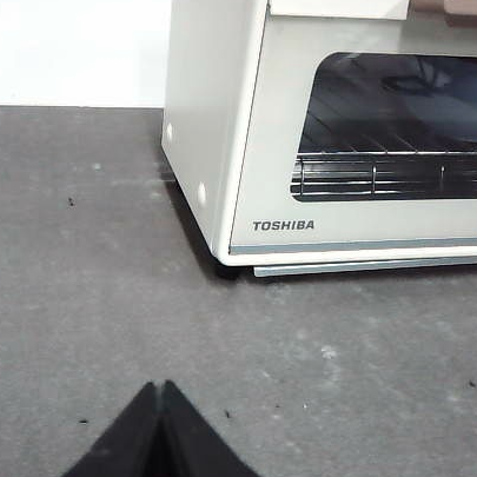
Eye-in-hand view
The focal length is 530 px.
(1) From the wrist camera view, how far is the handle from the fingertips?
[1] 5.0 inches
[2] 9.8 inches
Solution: [2]
